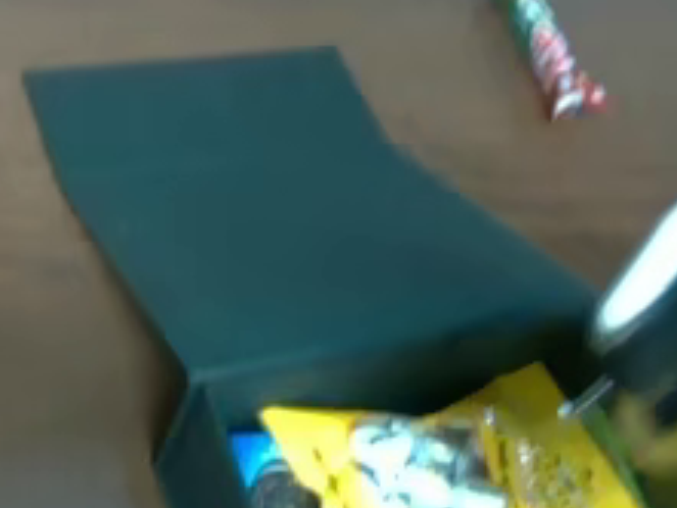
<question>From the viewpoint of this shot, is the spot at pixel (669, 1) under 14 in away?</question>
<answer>No</answer>
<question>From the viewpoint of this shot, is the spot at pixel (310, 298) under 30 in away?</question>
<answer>Yes</answer>
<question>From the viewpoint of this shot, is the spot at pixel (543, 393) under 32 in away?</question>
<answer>Yes</answer>
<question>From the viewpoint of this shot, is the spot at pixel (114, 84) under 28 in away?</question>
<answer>Yes</answer>
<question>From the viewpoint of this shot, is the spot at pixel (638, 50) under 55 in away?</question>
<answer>Yes</answer>
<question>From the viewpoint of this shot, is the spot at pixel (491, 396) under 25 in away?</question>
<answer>Yes</answer>
